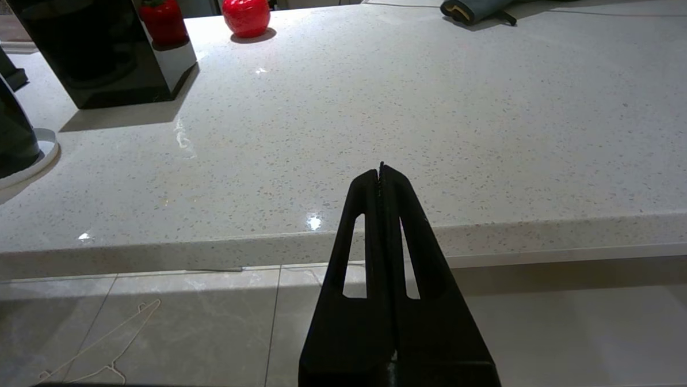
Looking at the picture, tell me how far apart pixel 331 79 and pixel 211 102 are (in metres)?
0.160

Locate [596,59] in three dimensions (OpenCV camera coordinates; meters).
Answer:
(0.345, -0.182, 0.496)

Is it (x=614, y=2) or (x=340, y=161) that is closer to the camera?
(x=340, y=161)

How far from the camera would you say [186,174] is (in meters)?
0.373

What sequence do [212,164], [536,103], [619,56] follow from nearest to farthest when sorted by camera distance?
[212,164], [536,103], [619,56]

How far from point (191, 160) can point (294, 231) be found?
158 millimetres

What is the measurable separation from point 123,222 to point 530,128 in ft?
1.347

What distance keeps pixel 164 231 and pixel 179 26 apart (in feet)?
1.050

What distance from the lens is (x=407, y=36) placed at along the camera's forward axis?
0.597 m

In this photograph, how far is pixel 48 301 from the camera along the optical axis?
4.143ft

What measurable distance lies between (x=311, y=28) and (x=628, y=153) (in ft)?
1.684

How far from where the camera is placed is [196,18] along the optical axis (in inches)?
28.35

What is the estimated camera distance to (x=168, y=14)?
46.5 cm

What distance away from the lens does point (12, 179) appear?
0.381m

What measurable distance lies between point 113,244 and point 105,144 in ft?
0.571

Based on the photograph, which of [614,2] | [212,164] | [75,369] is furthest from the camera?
[75,369]

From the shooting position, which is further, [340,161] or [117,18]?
[117,18]

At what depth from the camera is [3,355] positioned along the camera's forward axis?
3.804 feet

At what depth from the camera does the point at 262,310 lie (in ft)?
3.970

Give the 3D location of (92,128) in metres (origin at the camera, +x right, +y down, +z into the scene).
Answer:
(-0.306, -0.080, 0.454)

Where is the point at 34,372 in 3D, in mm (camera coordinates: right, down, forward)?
(-898, 521, 1080)

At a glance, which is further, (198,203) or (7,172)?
(7,172)

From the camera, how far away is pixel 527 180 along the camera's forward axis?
1.099 feet
